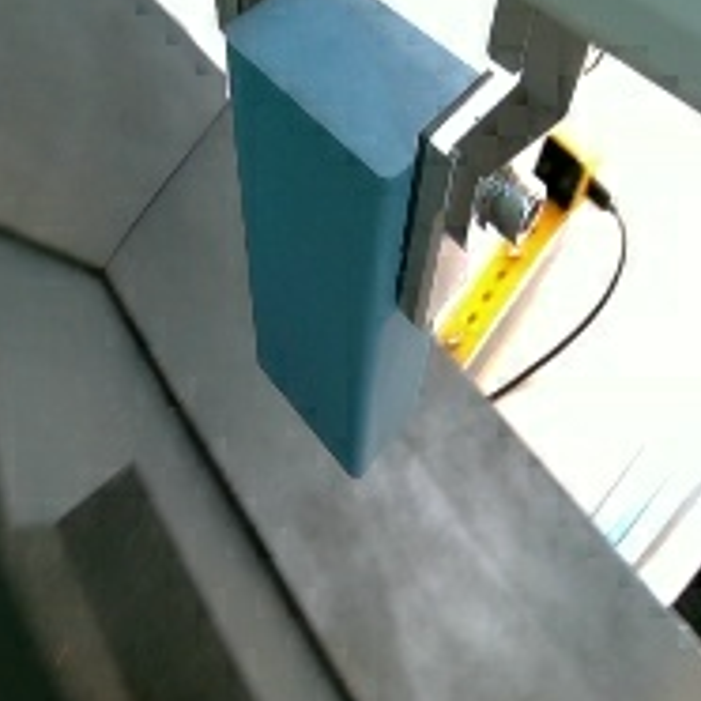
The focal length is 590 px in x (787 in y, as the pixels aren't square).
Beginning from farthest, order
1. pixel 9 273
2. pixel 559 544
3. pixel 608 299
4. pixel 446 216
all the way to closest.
pixel 608 299, pixel 559 544, pixel 9 273, pixel 446 216

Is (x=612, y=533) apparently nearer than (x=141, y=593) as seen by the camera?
No

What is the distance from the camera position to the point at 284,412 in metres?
0.430

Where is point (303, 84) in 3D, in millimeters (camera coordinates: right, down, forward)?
(-10, -40, 118)

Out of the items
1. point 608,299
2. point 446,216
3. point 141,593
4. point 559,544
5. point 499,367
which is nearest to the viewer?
point 446,216

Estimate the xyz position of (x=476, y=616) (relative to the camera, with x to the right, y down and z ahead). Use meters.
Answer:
(0.079, 0.125, 0.381)

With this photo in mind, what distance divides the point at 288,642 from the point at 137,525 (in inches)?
5.03

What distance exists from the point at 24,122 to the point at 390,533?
335 millimetres

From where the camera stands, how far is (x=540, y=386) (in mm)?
554

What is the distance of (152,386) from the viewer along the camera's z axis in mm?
427

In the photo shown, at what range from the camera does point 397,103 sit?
0.116 meters

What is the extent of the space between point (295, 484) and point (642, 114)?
421mm

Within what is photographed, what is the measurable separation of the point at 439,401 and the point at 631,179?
25.9cm

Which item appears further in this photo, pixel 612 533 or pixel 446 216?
pixel 612 533

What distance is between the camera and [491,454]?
446mm

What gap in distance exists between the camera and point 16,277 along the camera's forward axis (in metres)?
0.377

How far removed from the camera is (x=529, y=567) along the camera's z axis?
15.99 inches

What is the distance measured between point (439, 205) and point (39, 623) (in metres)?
0.130

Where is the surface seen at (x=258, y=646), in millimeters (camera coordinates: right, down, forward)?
(-51, 121, 323)

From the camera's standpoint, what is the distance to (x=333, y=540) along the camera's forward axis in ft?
1.272

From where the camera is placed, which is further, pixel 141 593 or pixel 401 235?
pixel 141 593

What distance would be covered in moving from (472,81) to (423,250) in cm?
2.7

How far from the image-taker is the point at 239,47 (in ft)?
0.403
